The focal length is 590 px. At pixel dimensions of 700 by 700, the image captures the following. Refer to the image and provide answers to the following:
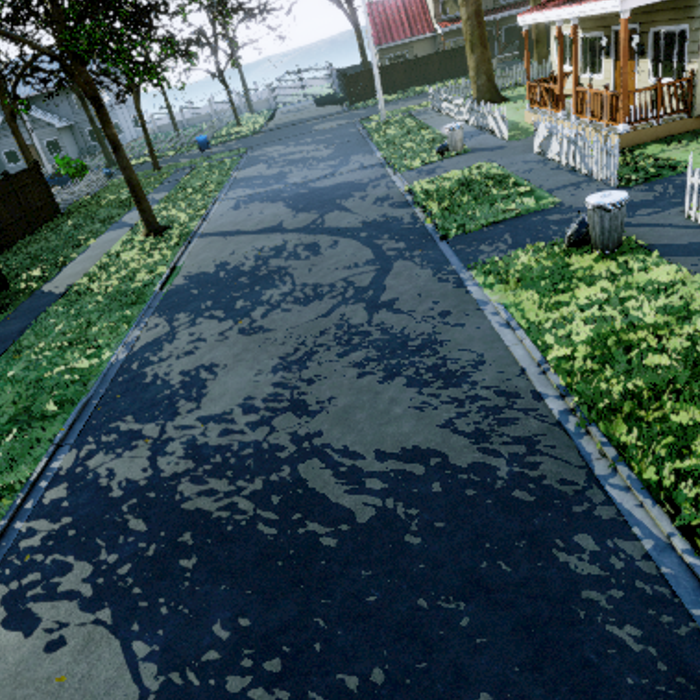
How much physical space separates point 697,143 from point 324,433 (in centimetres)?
1316

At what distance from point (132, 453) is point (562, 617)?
596 cm

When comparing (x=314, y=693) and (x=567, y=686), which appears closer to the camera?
(x=567, y=686)

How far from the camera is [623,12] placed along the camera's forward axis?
15086mm

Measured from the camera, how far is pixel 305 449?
285 inches

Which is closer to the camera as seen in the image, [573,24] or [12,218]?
[573,24]

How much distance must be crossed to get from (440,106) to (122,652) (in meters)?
31.6

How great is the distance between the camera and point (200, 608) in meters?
5.29

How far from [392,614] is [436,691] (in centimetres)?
79

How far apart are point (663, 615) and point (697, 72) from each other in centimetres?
1588

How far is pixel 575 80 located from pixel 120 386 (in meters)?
16.3

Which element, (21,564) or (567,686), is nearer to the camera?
(567,686)

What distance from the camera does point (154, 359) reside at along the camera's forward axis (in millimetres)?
10956

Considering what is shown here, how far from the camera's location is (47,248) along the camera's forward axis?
21895 mm

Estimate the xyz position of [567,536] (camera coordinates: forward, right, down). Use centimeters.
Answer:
(514, 194, 167)

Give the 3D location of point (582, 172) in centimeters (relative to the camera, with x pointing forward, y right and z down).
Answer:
(1531, 586, -440)

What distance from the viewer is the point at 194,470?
290 inches

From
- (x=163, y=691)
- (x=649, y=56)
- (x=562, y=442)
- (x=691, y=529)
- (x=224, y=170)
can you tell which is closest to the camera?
(x=163, y=691)

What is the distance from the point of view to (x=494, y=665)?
4.18m

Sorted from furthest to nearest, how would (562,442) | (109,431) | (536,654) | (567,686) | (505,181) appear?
(505,181) > (109,431) > (562,442) > (536,654) > (567,686)

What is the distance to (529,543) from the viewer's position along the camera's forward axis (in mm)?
5151

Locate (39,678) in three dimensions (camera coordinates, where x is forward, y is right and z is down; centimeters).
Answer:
(497, -273, 289)

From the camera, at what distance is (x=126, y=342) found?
12.1m
